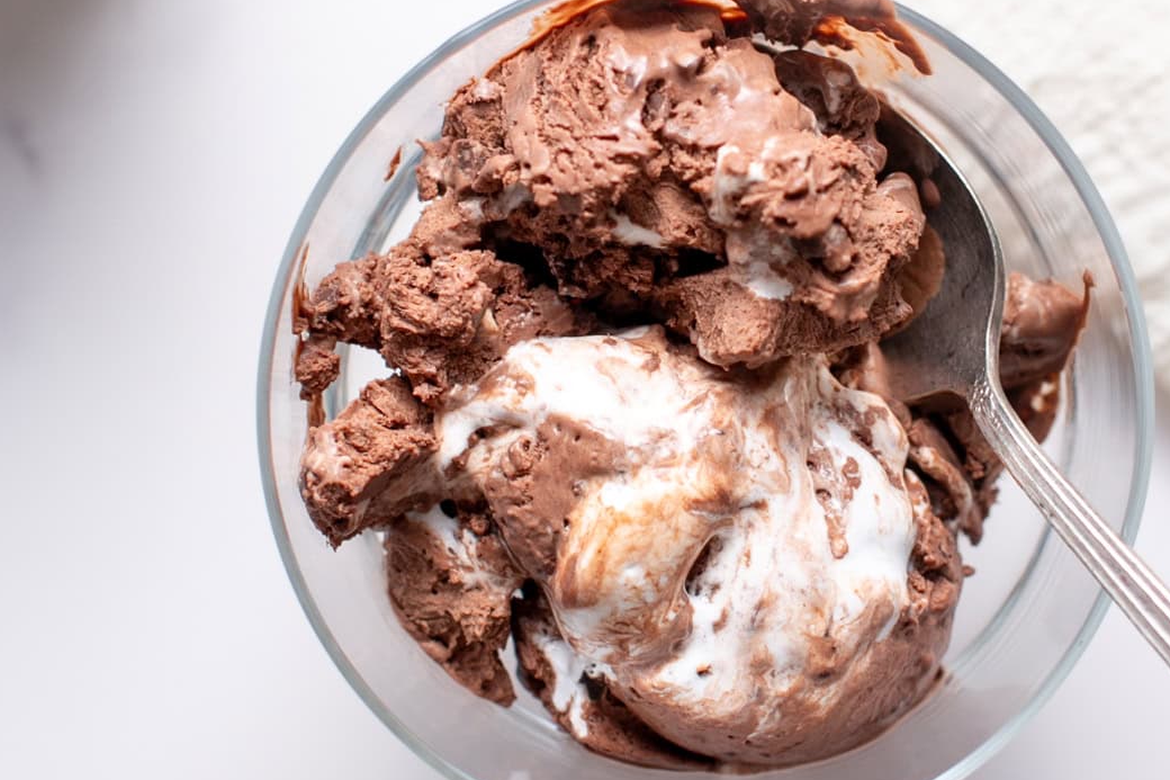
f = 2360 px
### In this picture, how far from the camera is the glass bowl located at x=992, y=606?
320 mm.

